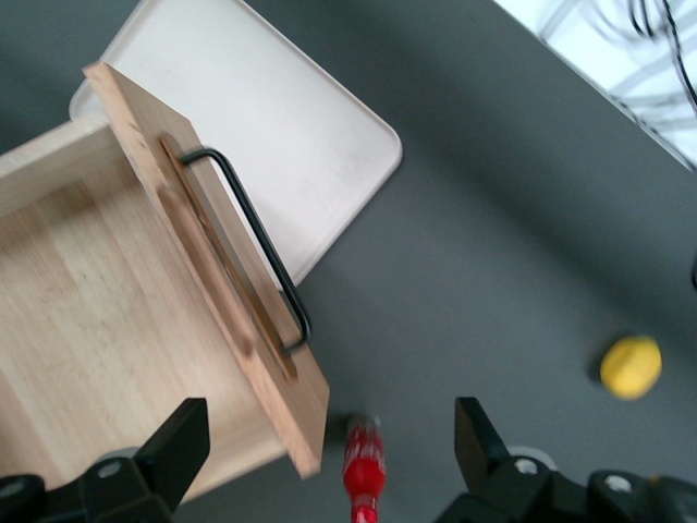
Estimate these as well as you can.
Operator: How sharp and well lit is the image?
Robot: The image is slightly soft, with moderate, somewhat dim lighting and a bright patch in the upper right corner.
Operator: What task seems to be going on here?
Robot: Possibly opening or closing a drawer, or putting items in it
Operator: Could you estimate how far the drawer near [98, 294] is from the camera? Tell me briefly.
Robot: About 37.7 cm.
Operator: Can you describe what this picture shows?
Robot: A robot gripper's black fingers are above a grey surface with an open, empty-looking wooden drawer with a black handle, a white tray, a yellow rounded object and a red object that looks like a tool handle.
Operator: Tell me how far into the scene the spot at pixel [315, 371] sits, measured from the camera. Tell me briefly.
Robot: Maybe 42.2 cm.
